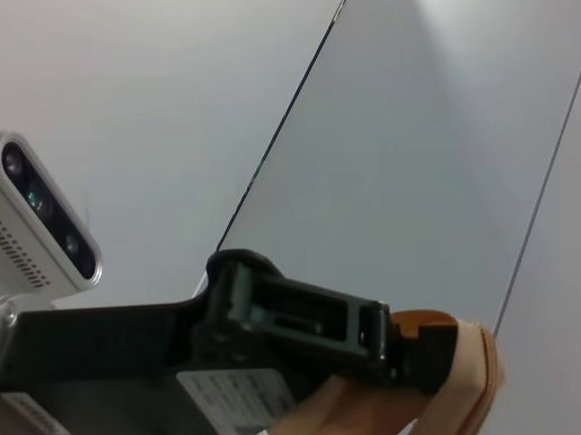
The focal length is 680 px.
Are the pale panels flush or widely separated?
Flush, with thin seams
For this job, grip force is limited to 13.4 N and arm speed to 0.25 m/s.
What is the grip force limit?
The grip force limit is 13.4 N.
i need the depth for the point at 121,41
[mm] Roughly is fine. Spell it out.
Eight hundred two millimetres
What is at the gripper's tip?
A peach-tan piece, not clearly identifiable
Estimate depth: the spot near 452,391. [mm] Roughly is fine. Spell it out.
One hundred seventy-nine millimetres
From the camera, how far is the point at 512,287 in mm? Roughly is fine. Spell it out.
Five hundred ninety-eight millimetres
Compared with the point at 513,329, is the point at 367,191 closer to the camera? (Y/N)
N
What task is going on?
Unclear from this view
